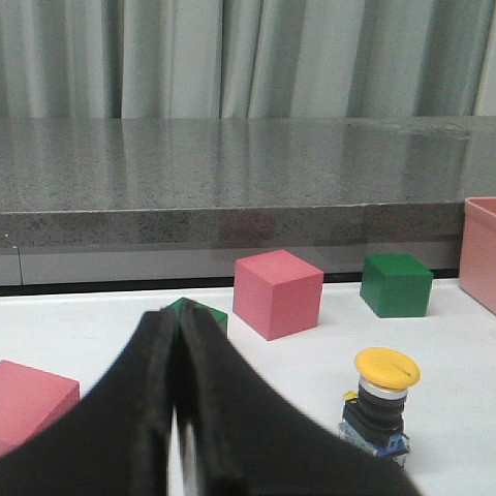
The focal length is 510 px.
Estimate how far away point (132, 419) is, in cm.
6.9
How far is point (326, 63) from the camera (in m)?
1.158
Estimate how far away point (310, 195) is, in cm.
57.6
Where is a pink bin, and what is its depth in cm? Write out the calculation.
Location: (483, 245)
Edge pixels: (482, 197), (482, 303)
Span in the image = 303 - 197 = 106 px
True span: about 11.2 cm
Depth = focal length * true span / span in the image = 510 * 11.2 / 106 = 53.9 cm
